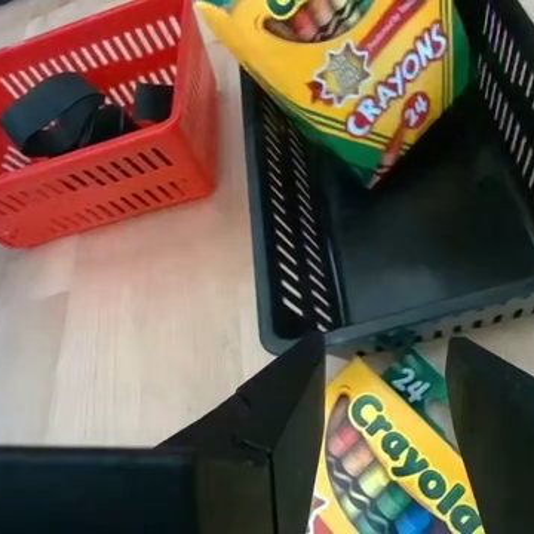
to reach the black basket at pixel (509, 212) the gripper should move how much each direction in its frame
I need it in cm. Right: 6.2 cm, then up: 1.0 cm, then forward: 10.2 cm.
If I want the jaws centered on the yellow crayon box at pixel (390, 484) vertically in the wrist view, how far up or down do I go (cm)? Down: 5.5 cm.
What planar move lines the claw up with the red basket at pixel (22, 200), no forward motion (cm)? Left: 15.8 cm, then up: 1.1 cm.
